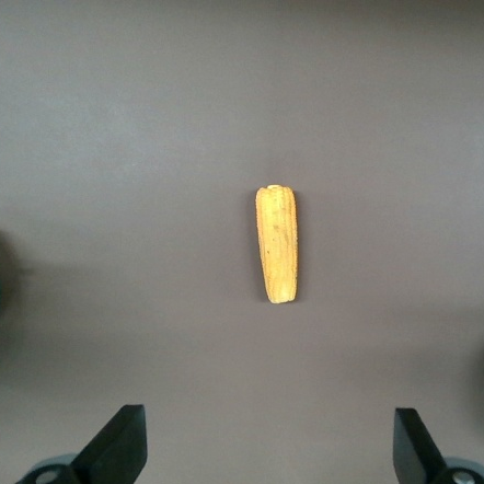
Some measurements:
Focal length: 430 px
the corn at pixel column 275, row 205 offset above or below gripper aim (wrist camera) = 91 mm up
distance camera to the corn at pixel column 275, row 205 = 534 mm
